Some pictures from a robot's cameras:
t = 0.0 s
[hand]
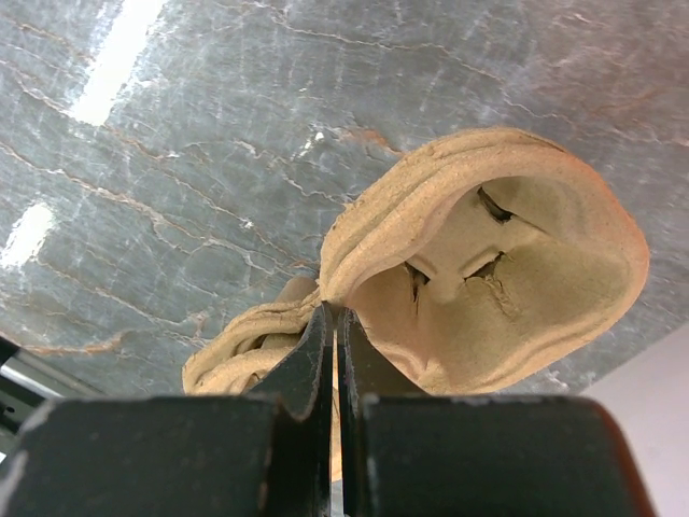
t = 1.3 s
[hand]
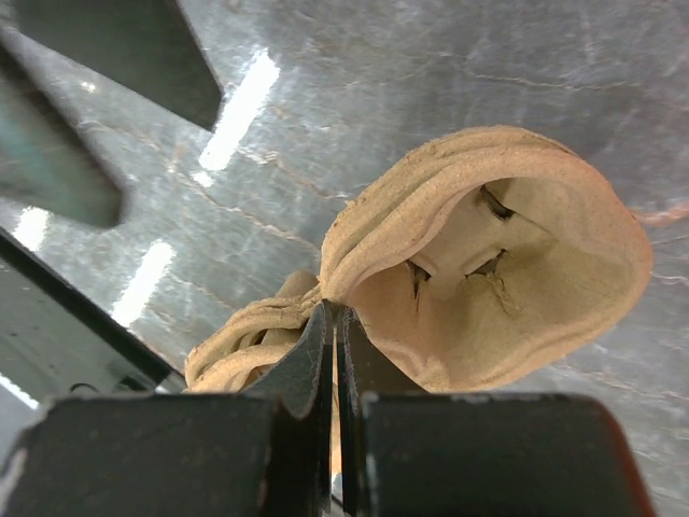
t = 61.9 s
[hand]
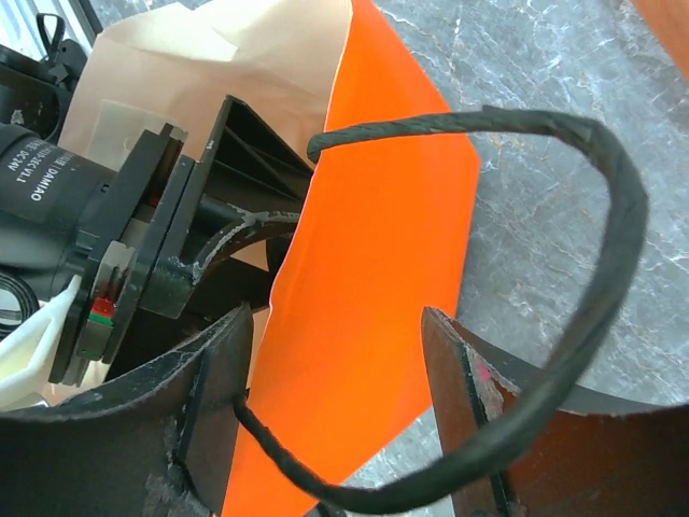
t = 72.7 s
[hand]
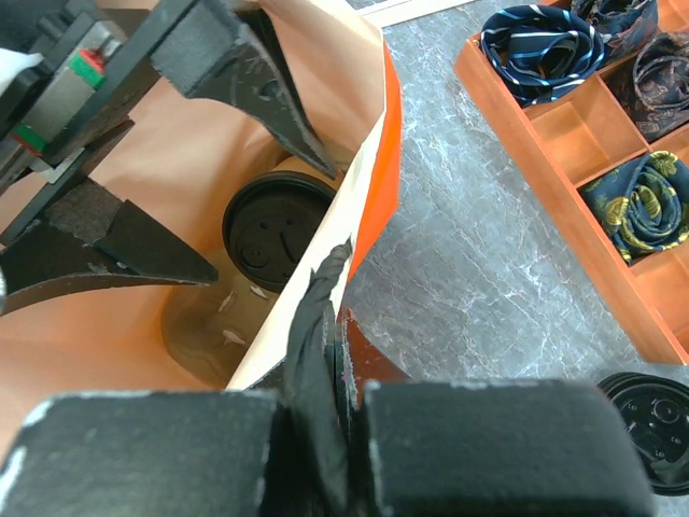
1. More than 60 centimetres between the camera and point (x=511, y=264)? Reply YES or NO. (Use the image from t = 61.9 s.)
NO
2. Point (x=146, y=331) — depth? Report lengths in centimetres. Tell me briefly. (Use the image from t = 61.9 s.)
Roughly 19.5 centimetres.
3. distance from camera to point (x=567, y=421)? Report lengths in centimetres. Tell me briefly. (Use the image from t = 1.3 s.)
Its depth is about 3.3 centimetres.
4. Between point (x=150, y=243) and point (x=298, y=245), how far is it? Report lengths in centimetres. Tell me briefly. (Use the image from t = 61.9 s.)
approx 5.3 centimetres
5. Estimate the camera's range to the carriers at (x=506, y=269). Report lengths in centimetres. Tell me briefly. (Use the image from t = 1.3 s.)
The depth is 18.1 centimetres.
